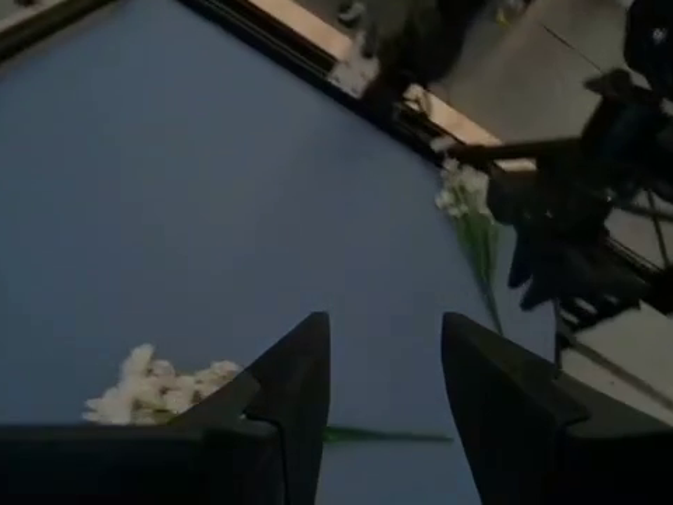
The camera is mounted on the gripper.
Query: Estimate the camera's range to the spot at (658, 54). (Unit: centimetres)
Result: Depth: 31.4 centimetres.
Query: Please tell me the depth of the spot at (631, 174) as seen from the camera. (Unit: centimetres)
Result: The spot at (631, 174) sits about 34.8 centimetres away.
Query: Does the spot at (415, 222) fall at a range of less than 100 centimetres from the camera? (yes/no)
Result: yes
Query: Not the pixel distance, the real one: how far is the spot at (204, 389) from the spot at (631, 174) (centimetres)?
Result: They're about 37.0 centimetres apart.
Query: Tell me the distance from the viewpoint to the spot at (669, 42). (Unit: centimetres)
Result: 30.7 centimetres from the camera.
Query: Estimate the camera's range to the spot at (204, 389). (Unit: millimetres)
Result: About 343 millimetres from the camera.
